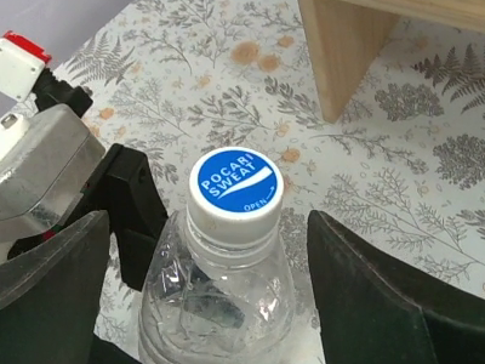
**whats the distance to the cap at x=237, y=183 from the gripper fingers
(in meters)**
0.016

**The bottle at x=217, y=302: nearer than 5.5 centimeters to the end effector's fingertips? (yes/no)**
yes

